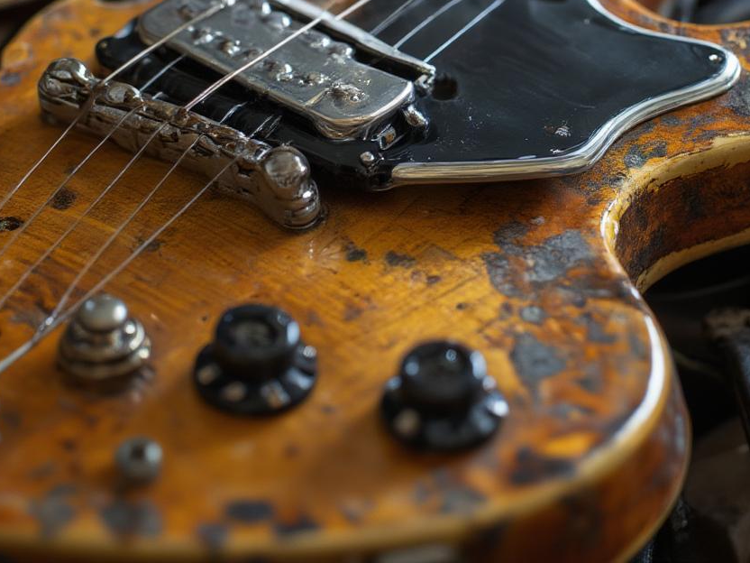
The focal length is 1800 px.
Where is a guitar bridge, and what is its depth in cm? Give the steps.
Location: (183, 142)
Edges: (41, 78), (318, 203)
Apparent span = √((318 - 41)² + (203 - 78)²) = 304 px
True span ≈ 8.2 cm
Distance = focal length × true span / apparent span = 1800 × 8.2 / 304 = 48.6 cm
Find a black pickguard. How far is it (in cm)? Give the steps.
Location: (485, 79)
Edges: (106, 66), (734, 61)
Apparent span = √((734 - 106)² + (66 - 61)²) = 628 px
True span ≈ 17.7 cm
Distance = focal length × true span / apparent span = 1800 × 17.7 / 628 = 50.7 cm
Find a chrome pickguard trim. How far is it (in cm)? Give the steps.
Location: (600, 135)
Edges: (389, 185), (722, 47)
Apparent span = √((722 - 389)² + (185 - 47)²) = 360 px
True span ≈ 9.5 cm
Distance = focal length × true span / apparent span = 1800 × 9.5 / 360 = 47.5 cm
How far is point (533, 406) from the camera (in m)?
0.42
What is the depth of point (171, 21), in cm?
52.2
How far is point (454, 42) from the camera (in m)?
0.52
